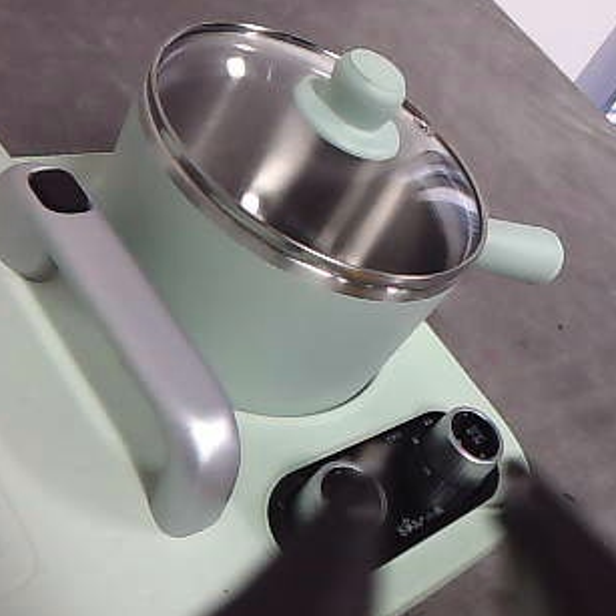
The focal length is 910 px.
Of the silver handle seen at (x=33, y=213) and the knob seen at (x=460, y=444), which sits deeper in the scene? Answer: knob
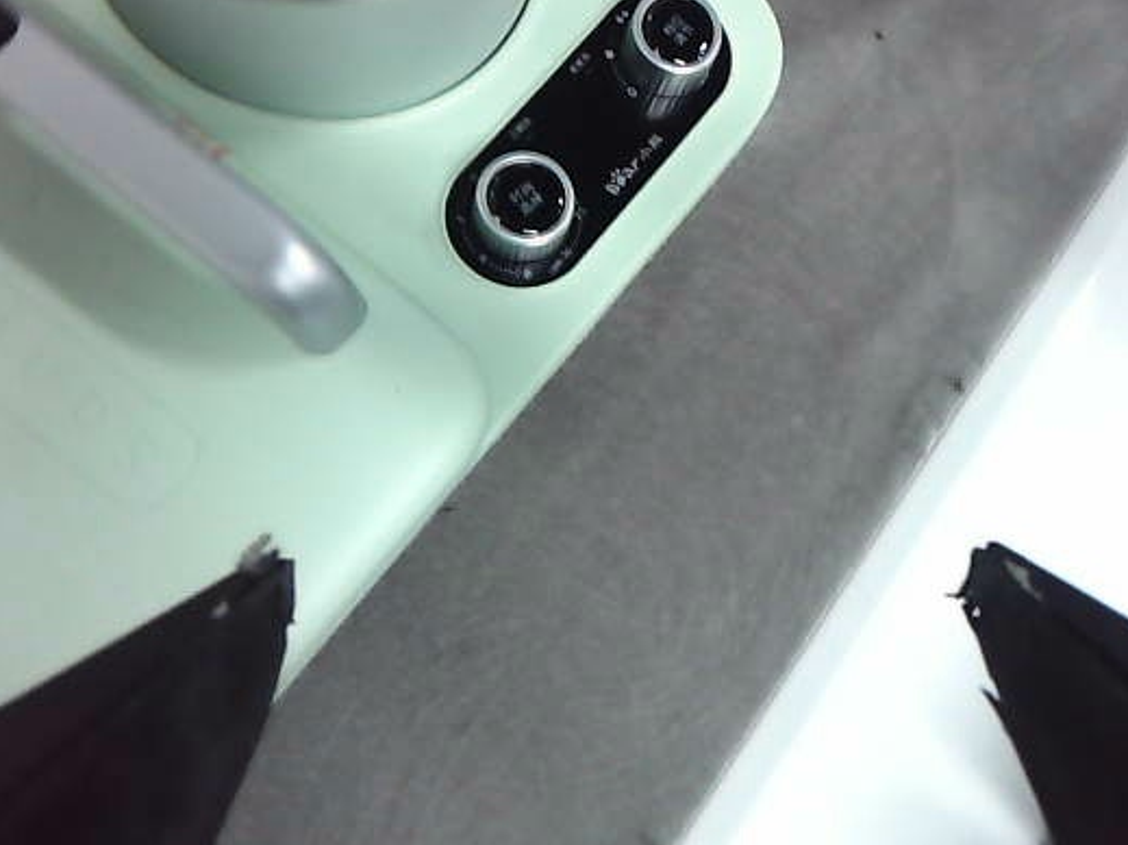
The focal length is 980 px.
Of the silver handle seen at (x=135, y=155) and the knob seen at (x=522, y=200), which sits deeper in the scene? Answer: knob
